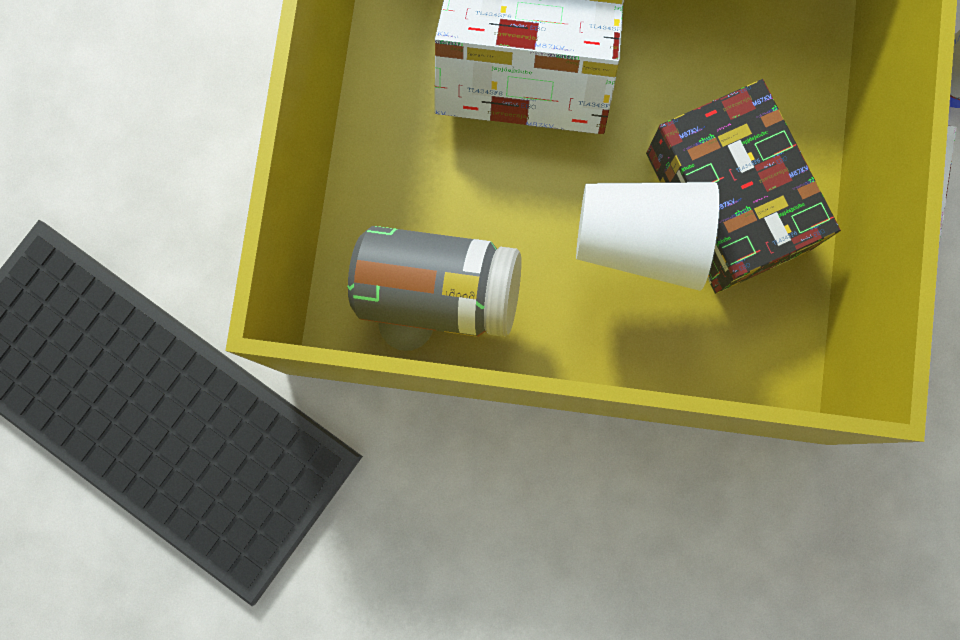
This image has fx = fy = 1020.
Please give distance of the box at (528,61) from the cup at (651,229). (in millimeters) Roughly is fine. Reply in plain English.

A string stretched from the box at (528,61) to the cup at (651,229) would measure 149 mm.

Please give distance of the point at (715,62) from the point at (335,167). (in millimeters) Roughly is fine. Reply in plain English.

A string stretched from the point at (715,62) to the point at (335,167) would measure 300 mm.

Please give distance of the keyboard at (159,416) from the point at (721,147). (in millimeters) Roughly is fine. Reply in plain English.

A string stretched from the keyboard at (159,416) to the point at (721,147) would measure 441 mm.

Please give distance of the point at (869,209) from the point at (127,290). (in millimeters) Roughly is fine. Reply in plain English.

A string stretched from the point at (869,209) to the point at (127,290) would measure 530 mm.

